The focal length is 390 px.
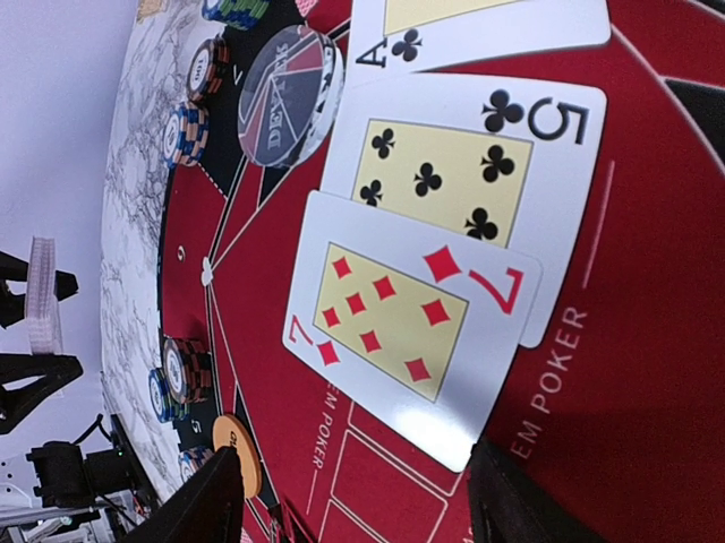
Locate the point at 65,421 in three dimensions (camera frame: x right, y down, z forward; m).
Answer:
(-0.544, 0.288, 0.560)

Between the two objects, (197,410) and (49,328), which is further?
(197,410)

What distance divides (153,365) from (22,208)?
1.331 feet

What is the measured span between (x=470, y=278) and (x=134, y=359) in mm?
390

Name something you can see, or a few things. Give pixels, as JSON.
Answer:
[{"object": "clear dealer disc", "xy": [289, 96]}]

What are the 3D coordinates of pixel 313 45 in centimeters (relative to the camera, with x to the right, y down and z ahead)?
(-1.5, -8.4, 13.1)

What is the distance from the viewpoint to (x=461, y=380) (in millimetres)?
99

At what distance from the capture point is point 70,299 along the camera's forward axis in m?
0.54

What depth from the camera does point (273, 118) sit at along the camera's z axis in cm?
14.7

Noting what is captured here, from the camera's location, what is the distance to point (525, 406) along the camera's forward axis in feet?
0.28

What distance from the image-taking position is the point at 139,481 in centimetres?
39.8

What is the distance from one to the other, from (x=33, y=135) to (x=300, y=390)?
1.971ft

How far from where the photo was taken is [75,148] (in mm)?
485

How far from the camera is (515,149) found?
3.41 inches

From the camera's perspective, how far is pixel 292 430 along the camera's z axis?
154 mm

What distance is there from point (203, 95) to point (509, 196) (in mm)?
188

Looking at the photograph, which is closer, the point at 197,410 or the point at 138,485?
the point at 197,410

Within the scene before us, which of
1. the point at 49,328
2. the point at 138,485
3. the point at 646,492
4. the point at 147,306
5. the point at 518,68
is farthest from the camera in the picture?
the point at 138,485
